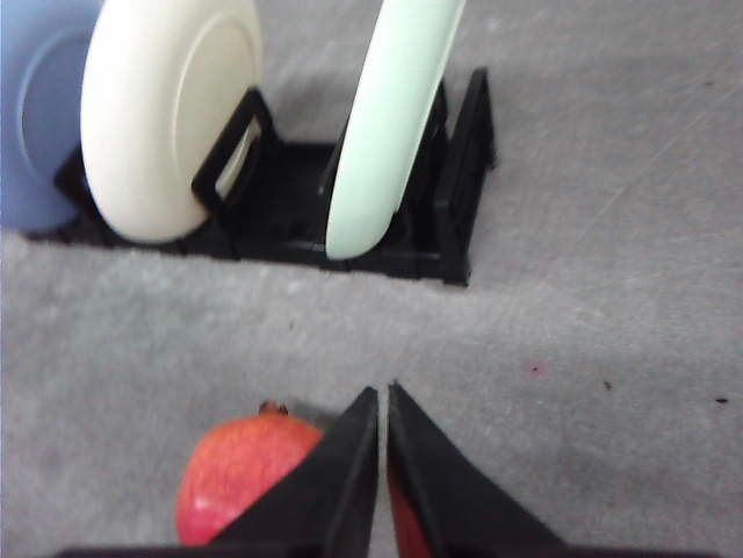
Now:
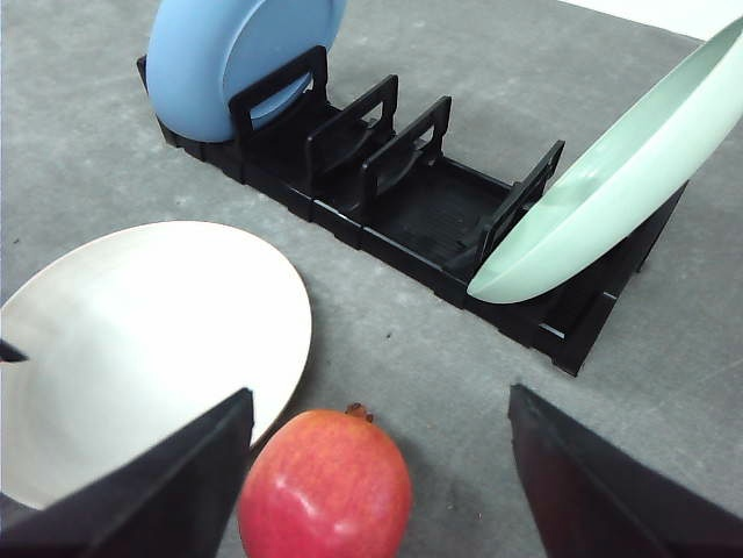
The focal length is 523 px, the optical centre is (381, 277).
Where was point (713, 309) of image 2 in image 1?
[570, 171]
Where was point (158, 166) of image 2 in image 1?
[30, 268]
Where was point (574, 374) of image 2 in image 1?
[465, 285]
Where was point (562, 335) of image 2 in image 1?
[437, 255]
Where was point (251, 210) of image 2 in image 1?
[128, 270]
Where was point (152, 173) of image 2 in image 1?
[26, 277]
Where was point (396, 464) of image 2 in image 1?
[302, 439]
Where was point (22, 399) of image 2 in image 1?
out of view
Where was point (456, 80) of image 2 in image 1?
[281, 64]
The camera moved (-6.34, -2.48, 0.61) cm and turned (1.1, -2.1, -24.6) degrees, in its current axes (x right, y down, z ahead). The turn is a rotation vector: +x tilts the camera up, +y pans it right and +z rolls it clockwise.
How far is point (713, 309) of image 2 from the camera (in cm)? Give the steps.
Same point in image 1: (570, 171)
Lens distortion: small
With the camera's turn undone = (570, 171) rotated by (-1.1, 2.1, 24.6) degrees = (616, 273)
Disparity in x = 616 − 713 = -97 px
Pixels from centre = 616 − 381 = 235 px
Depth = (focal length × move right − pixels from centre × move ahead) / disparity = (523 × (-6.34) − 235 × 0.61) / (-97) = (-3315.82 − 143.35) / (-97) = -3459.17 / (-97) = 35.7 cm
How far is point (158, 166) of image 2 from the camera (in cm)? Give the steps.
Same point in image 1: (30, 268)
Lens distortion: small
With the camera's turn undone = (30, 268) rotated by (-1.1, 2.1, 24.6) degrees = (90, 140)
Disparity in x = 90 − 158 = -68 px
Pixels from centre = 90 − 381 = -291 px
Depth = (focal length × move right − pixels from centre × move ahead) / disparity = (523 × (-6.34) − (-291) × 0.61) / (-68) = (-3315.82 − (-177.51)) / (-68) = -3138.31 / (-68) = 46.2 cm
